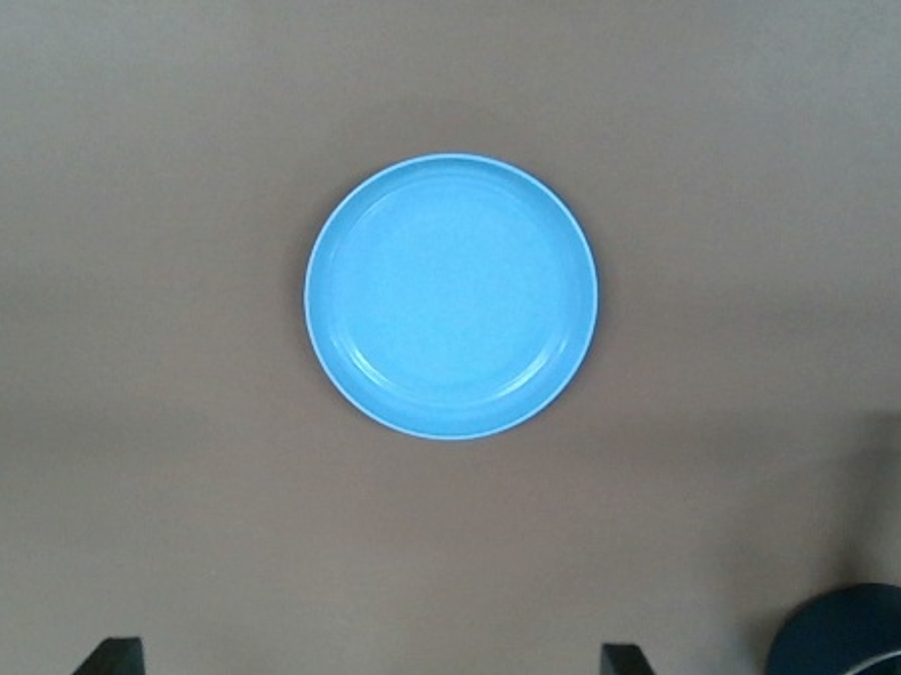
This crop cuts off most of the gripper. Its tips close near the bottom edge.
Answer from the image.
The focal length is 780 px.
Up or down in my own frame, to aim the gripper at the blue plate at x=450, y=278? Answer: Up.
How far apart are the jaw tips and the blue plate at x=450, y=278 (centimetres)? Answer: 39.6 centimetres.
